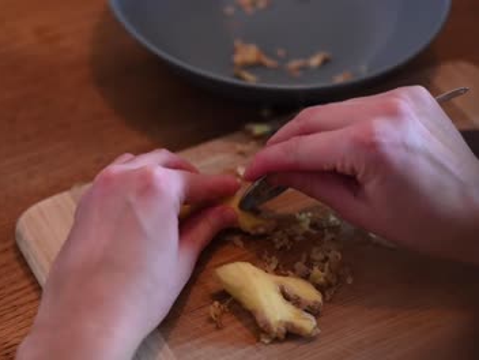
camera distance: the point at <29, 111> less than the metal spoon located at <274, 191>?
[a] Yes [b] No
b
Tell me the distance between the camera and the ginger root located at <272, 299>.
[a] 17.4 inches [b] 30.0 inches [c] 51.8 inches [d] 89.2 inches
b
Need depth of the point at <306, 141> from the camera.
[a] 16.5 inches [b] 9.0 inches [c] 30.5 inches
c
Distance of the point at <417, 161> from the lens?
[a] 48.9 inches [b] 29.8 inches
b
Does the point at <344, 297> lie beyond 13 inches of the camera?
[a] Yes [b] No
a
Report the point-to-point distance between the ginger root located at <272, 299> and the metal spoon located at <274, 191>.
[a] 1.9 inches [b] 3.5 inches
b
